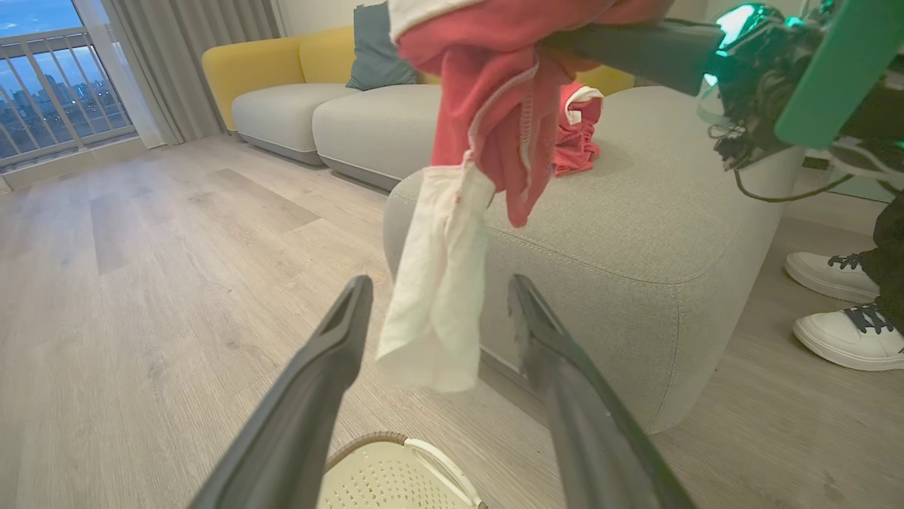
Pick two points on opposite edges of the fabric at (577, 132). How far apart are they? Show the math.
True span: about 12.1 cm
Opposite edges: (575, 172), (581, 84)
Span in the image = sqrt((581 - 575)^2 + (172 - 84)^2) = 88 px
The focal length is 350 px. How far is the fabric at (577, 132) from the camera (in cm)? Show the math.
Distance = focal length * true span / span in the image = 350 * 12.1 / 88 = 48.1 cm
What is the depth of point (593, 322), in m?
0.39
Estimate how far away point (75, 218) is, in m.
1.63
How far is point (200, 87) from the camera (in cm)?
293.9
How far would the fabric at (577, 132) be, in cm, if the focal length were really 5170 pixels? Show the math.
Distance = focal length * true span / span in the image = 5170 * 12.1 / 88 = 710.9 cm
